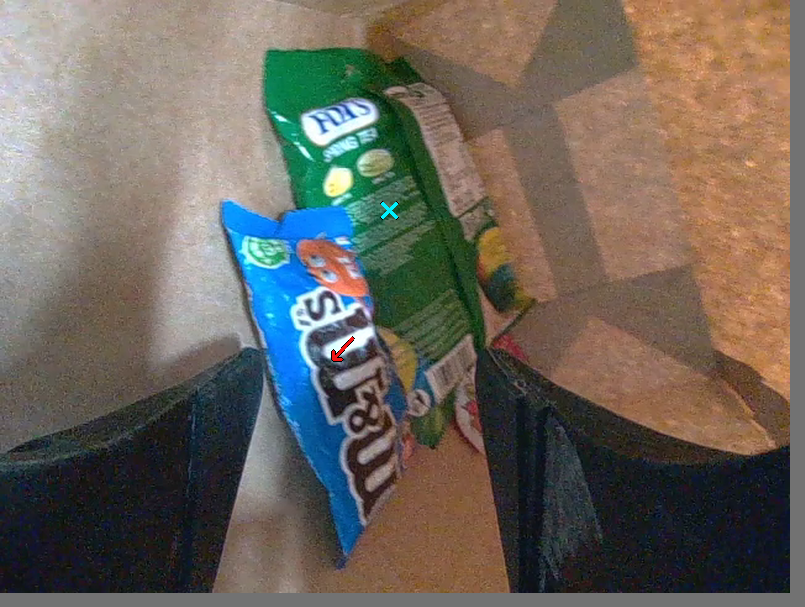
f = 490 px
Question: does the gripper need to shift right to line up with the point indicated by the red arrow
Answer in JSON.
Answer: {"answer": false}

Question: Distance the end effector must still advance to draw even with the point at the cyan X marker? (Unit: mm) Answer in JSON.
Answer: {"answer_mm": 86}

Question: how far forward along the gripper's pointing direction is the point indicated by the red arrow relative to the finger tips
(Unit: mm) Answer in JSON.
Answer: {"answer_mm": 9}

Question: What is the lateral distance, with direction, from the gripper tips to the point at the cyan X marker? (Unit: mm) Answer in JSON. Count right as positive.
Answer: {"right_mm": 7}

